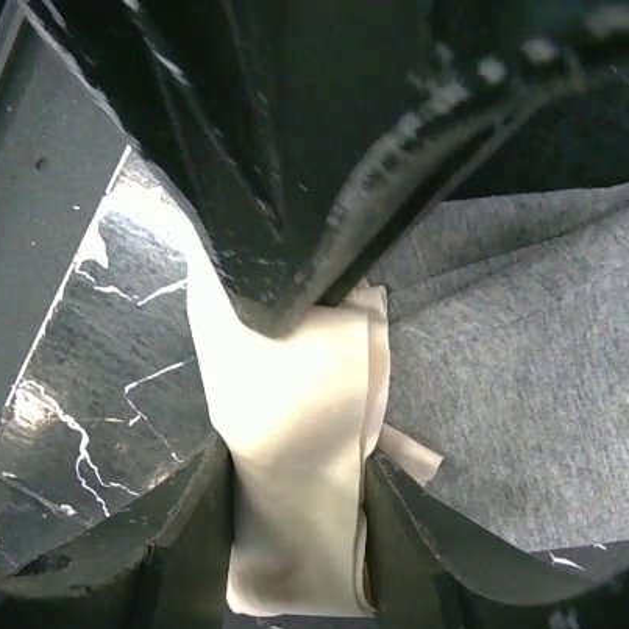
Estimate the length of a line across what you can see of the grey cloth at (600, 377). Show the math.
Physical span ≈ 8.2 cm
Edges: (576, 191), (622, 539)
Span in pixels = √((622 - 576)² + (539 - 191)²) = 351 px
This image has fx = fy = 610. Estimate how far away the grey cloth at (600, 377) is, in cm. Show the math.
Depth = focal length · physical span / span in pixels = 610 · 8.2 / 351 = 14.3 cm
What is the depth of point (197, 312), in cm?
13.8
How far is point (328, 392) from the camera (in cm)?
12.9
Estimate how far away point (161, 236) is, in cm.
14.4
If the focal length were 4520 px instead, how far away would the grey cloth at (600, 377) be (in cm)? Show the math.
Depth = focal length · physical span / span in pixels = 4520 · 8.2 / 351 = 105.6 cm
